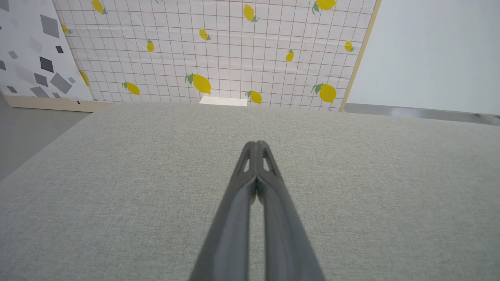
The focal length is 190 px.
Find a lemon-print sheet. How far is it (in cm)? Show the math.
Location: (266, 52)
Opposite edges: (73, 55), (358, 55)
Size in the image = 358 − 73 = 285 px
Real size ≈ 127.9 cm
Distance = focal length × real size ÷ size in the image = 190 × 127.9 ÷ 285 = 85.3 cm
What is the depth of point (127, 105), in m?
0.420
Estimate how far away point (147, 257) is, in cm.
16.6
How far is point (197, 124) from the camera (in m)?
0.347
